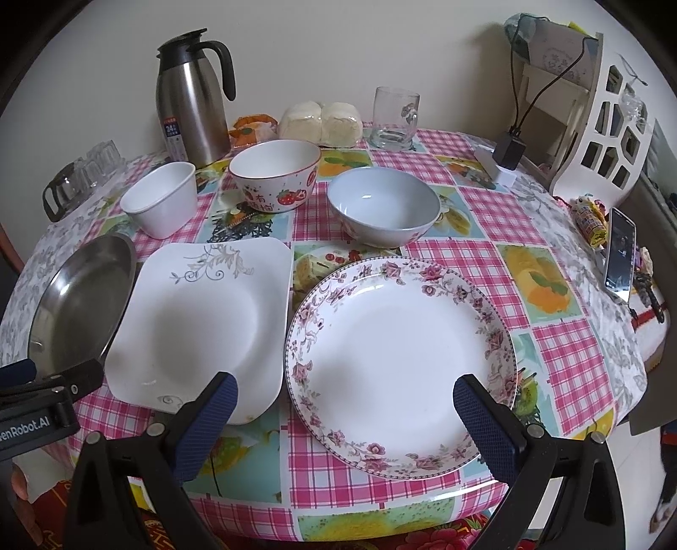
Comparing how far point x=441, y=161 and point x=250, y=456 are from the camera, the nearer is point x=250, y=456.
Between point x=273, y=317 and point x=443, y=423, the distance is 15.6 cm.
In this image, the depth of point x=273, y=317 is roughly 20.2 cm.
